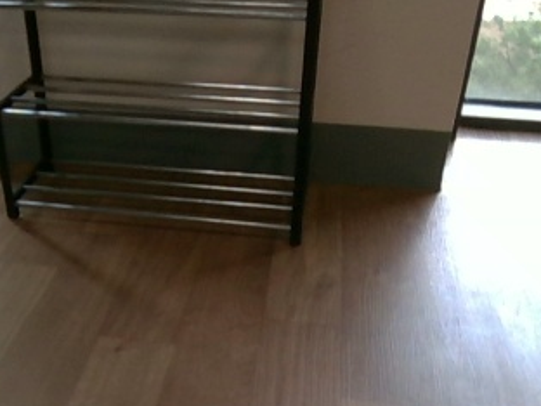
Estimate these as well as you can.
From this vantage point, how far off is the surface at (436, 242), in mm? 1184
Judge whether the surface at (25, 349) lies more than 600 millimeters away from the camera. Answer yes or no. yes
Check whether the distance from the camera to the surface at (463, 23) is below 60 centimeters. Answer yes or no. no
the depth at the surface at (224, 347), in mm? 901
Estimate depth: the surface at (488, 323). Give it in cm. 98.3
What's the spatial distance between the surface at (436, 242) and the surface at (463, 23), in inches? 15.2
